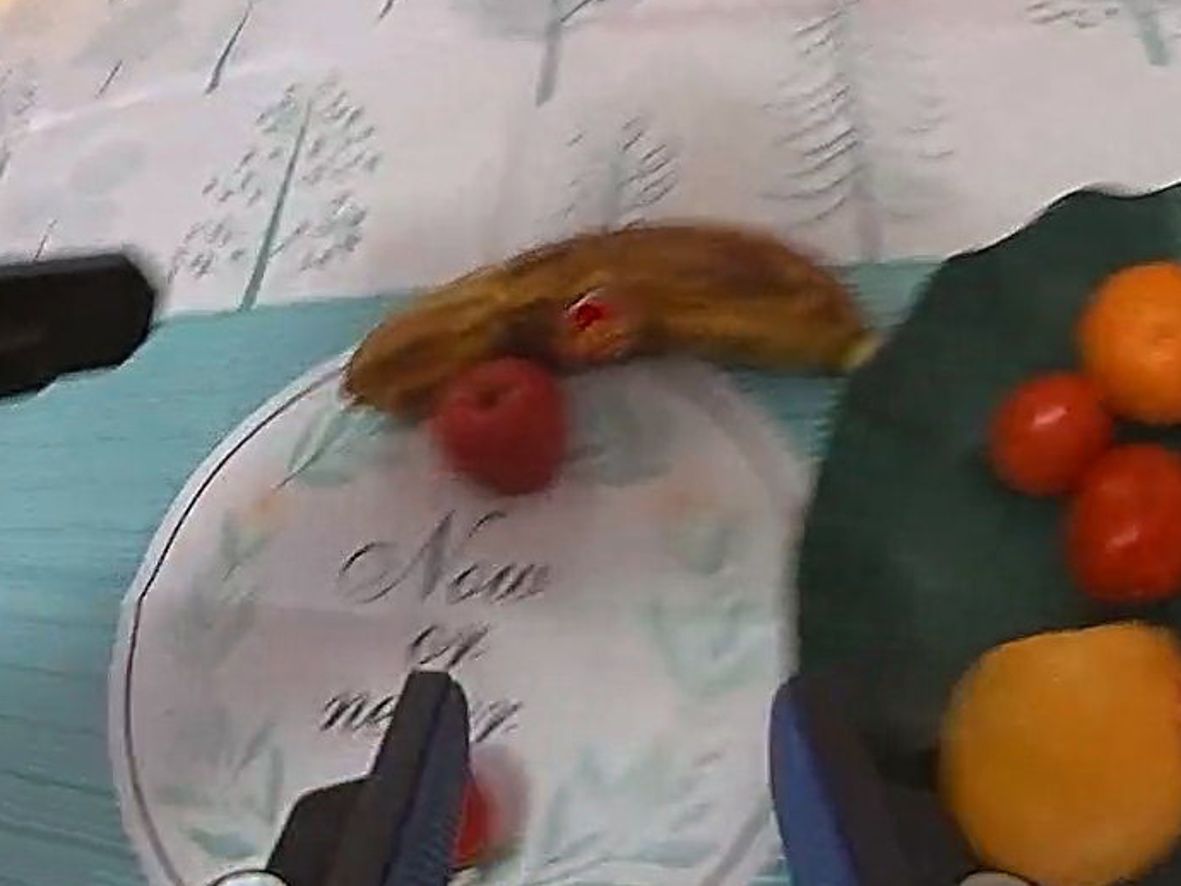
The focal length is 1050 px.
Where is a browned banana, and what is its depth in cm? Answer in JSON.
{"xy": [613, 298], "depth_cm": 27.5}
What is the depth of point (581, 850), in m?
0.23
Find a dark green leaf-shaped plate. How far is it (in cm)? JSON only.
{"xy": [901, 360], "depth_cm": 25.0}
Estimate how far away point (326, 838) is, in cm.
9.0
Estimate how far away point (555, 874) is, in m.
0.23
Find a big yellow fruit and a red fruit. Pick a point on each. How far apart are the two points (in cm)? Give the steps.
Big yellow fruit: pixel (1084, 756), depth ~ 16.7 cm
Red fruit: pixel (502, 423), depth ~ 26.5 cm
Offset across the image ~ 12.8 cm
Depth offset = 26.5 - 16.7 = 9.8 cm
Straight-line distance = sqrt(offset across the image**2 + depth offset**2) = sqrt(12.8**2 + 9.8**2) = 16.1 cm
